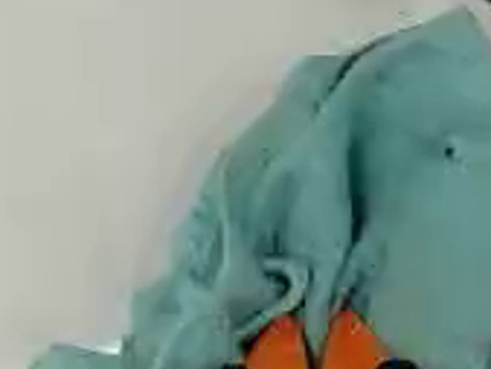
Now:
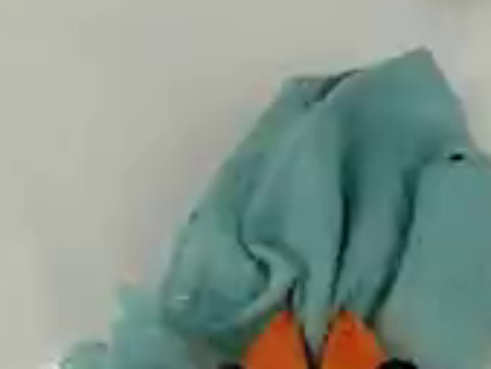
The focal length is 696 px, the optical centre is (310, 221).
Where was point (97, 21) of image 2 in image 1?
[105, 92]
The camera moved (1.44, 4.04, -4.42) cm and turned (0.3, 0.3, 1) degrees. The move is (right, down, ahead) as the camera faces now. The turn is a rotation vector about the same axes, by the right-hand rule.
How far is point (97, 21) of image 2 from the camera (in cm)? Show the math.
Same point in image 1: (105, 92)
Lens distortion: small
Without the rotation = (105, 92) rotated by (-0.3, -0.3, -1) degrees = (99, 99)
Disparity in y = 99 - 21 = 78 px
Pixels from centre = 99 - 221 = -122 px
Depth = (focal length * move down - pixels from centre * move ahead) / disparity = (696 * 4.04 - (-122) * (-4.42)) / 78 = (2811.84 - 539.24) / 78 = 2272.6 / 78 = 29.1 cm
